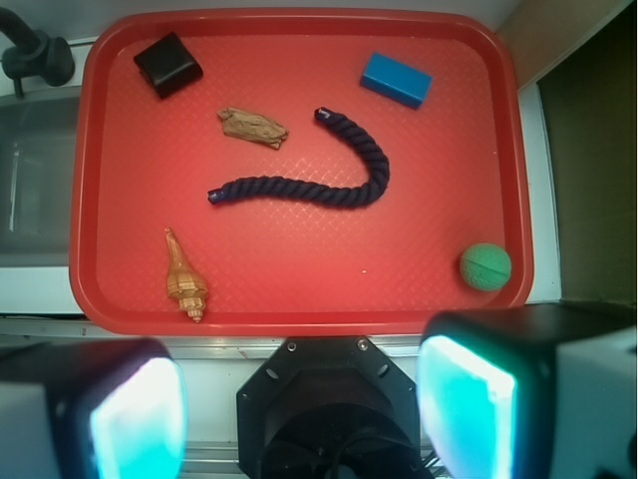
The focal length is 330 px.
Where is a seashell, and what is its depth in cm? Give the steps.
Location: (184, 279)
Edges: (167, 285), (192, 268)
Size in the image = √((192 - 167)² + (285 - 268)²) = 30 px
Physical size ≈ 2.6 cm
Depth = focal length · physical size / size in the image = 330 · 2.6 / 30 = 28.6 cm
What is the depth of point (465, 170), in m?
0.310
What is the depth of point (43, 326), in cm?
28.8
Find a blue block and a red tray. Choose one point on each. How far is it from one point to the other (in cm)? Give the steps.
Blue block: at (395, 79), depth ≈ 30.2 cm
Red tray: at (289, 285), depth ≈ 29.6 cm
Offset across the image ≈ 21.5 cm
Depth offset = 30.2 - 29.6 = 0.6 cm
Total distance = √(offset across the image² + depth offset²) = √(21.5² + 0.6²) = 21.5 cm
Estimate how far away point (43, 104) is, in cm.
30.4
